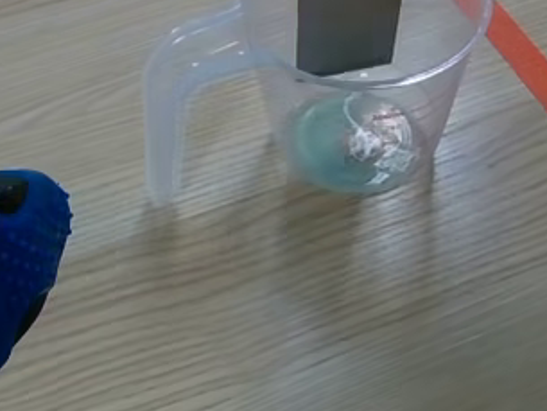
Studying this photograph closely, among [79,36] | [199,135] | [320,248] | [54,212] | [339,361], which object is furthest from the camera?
[79,36]

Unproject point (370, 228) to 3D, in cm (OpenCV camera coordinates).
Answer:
(4.1, 1.0, 29.9)

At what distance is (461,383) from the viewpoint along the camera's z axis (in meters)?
0.264

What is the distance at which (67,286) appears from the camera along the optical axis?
0.290 meters

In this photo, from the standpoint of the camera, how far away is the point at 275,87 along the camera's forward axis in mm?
257

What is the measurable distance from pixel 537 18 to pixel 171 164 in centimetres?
20.7

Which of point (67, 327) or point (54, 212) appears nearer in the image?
point (54, 212)

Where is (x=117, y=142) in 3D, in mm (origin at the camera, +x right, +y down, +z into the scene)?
(-72, -29, 327)

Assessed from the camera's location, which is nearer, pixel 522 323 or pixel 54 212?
pixel 54 212

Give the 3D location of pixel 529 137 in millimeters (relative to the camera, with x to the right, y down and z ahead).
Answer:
(119, -32, 321)

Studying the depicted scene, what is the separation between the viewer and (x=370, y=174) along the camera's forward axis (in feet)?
0.959

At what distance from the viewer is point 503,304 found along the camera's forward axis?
0.916ft

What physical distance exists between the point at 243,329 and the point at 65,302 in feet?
0.238

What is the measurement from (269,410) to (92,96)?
17.4cm

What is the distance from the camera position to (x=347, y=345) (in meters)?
0.273

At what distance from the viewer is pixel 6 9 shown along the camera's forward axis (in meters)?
0.375

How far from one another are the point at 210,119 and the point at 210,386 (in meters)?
0.127

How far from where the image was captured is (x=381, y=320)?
10.94 inches

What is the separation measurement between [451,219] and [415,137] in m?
0.044

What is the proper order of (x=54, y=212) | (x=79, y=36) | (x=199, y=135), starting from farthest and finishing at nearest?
1. (x=79, y=36)
2. (x=199, y=135)
3. (x=54, y=212)

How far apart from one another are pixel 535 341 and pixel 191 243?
0.143m

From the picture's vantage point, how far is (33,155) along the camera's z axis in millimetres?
325

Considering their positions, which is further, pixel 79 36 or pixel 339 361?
pixel 79 36
